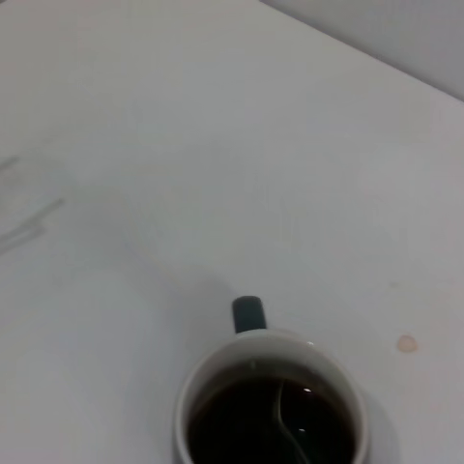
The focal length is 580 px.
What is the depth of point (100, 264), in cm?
40.2
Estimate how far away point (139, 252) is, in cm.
40.5
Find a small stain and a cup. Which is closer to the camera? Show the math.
Small stain: pixel (405, 342), depth ≈ 34.6 cm
Cup: pixel (207, 407), depth ≈ 30.4 cm
Depths: 30.4 < 34.6
Answer: cup
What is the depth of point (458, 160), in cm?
43.0
